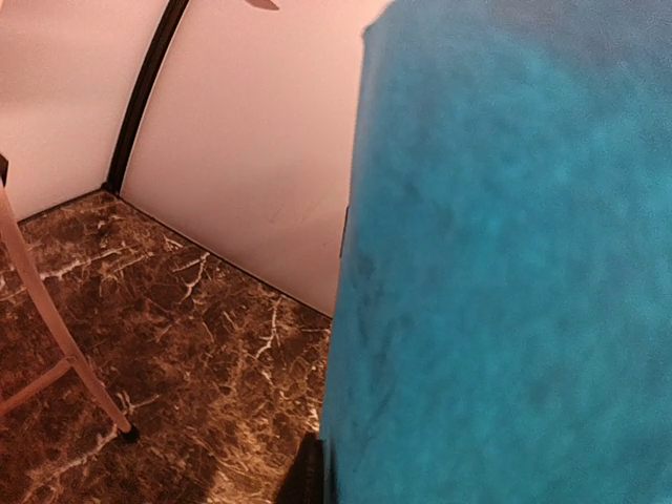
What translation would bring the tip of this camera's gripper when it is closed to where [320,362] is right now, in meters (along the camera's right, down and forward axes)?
(-0.013, 0.134, 0.510)

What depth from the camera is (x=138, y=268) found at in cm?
56.6

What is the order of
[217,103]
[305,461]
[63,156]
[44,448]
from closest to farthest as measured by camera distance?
1. [305,461]
2. [44,448]
3. [63,156]
4. [217,103]

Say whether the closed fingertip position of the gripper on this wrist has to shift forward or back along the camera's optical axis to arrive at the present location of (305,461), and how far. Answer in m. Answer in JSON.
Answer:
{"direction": "back", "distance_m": 0.018}

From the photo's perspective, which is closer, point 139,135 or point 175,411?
point 175,411

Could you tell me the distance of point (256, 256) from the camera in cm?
79.6

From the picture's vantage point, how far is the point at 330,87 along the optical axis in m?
0.635

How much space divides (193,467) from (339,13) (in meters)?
0.755

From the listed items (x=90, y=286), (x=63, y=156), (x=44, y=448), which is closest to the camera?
(x=44, y=448)

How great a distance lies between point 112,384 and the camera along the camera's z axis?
1.210ft

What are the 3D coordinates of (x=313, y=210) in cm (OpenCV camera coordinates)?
(-2.7, -8.7, 73.3)

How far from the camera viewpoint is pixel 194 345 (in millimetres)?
496

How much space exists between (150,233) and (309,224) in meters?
0.327

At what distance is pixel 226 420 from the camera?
417 mm

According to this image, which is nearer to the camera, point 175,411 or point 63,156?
point 175,411

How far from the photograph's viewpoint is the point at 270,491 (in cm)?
35.7

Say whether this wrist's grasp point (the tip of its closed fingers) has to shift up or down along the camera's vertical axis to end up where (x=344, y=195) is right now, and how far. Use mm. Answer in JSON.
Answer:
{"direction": "up", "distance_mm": 168}

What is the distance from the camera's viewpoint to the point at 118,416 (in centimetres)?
29.4

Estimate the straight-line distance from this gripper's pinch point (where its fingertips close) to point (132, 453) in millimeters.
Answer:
349

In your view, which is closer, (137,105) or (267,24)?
(267,24)

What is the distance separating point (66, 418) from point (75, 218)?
16.51 inches

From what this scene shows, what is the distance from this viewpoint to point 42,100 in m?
0.422

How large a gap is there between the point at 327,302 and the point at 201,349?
14.31 inches

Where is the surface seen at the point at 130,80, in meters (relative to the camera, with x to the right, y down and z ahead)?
(-0.419, -0.369, 0.630)

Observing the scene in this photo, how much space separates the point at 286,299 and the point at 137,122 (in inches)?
20.71

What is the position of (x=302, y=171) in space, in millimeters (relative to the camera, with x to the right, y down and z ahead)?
(-48, -163, 706)

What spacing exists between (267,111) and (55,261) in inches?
18.90
